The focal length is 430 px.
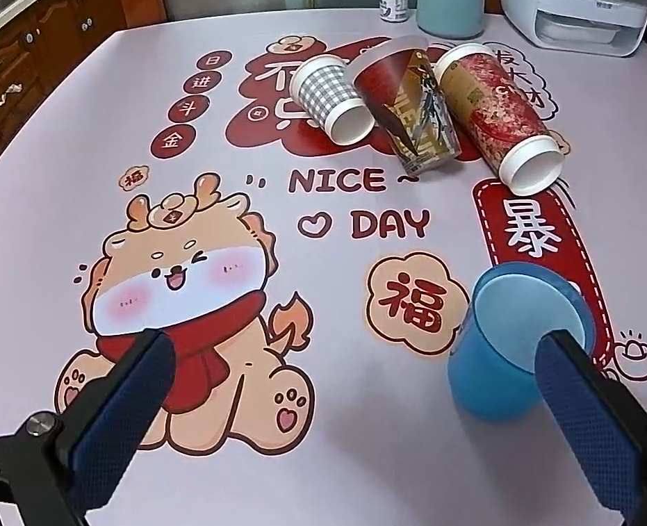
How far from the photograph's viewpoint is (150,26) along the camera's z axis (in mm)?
716

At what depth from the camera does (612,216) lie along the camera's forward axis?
360 mm

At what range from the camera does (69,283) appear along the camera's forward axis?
0.352m

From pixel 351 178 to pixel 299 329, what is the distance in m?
0.167

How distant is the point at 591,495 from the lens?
0.220 meters

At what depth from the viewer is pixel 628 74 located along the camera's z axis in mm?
537

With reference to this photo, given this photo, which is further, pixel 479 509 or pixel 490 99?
pixel 490 99

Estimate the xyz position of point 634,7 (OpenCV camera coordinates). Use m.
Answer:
(0.517, -0.409, 0.472)

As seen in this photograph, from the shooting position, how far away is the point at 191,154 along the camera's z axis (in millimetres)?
448

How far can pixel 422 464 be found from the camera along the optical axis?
0.252m

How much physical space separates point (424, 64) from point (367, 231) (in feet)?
0.533

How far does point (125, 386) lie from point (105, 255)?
32.5cm

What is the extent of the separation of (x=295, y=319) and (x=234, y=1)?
0.710 metres

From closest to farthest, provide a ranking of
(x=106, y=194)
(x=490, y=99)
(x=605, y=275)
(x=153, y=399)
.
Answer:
1. (x=153, y=399)
2. (x=605, y=275)
3. (x=490, y=99)
4. (x=106, y=194)

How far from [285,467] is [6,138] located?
151.5 centimetres

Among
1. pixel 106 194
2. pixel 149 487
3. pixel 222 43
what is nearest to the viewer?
pixel 149 487

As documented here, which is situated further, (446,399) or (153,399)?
(446,399)

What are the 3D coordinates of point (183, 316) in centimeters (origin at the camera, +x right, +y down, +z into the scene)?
(-11.2, 4.4, 32.9)

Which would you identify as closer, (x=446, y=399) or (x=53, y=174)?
(x=446, y=399)

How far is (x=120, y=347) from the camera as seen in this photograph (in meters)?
0.313

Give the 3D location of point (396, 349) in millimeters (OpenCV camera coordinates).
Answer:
(52, 64, 303)

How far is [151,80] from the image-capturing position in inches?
22.21

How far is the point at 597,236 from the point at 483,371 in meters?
0.236
